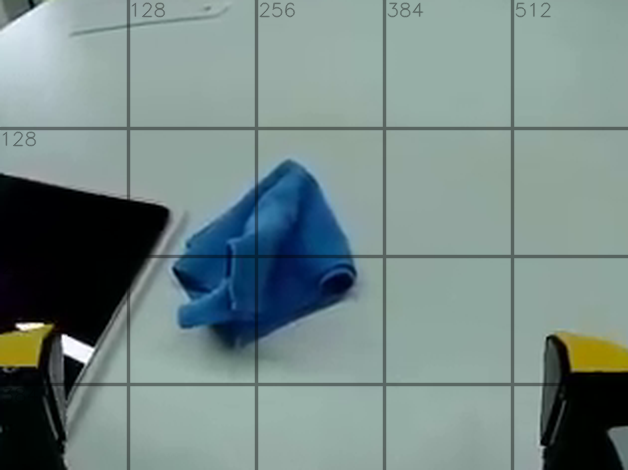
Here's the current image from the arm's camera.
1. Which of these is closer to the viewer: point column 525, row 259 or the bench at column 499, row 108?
It's point column 525, row 259.
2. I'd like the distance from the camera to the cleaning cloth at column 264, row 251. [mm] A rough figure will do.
That's 180 mm.
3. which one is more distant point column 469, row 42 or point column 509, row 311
That's point column 469, row 42.
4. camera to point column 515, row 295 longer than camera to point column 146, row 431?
yes
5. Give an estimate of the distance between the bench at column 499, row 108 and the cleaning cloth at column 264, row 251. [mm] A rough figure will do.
About 217 mm.
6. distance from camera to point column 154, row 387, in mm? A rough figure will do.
Depth: 176 mm.
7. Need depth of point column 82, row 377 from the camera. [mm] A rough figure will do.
Depth: 178 mm.
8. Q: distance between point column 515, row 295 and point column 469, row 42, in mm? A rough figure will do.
About 282 mm apart.
